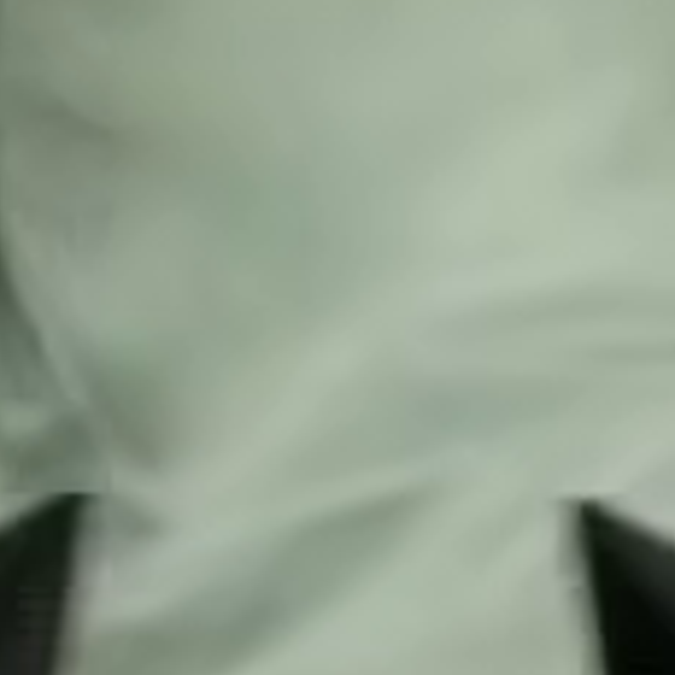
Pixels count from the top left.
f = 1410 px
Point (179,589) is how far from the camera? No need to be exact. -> 23 cm
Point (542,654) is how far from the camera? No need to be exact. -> 28 cm
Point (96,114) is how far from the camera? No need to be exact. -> 19 cm
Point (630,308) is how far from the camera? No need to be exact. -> 24 cm
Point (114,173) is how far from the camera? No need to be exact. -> 19 cm
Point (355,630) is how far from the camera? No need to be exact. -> 26 cm
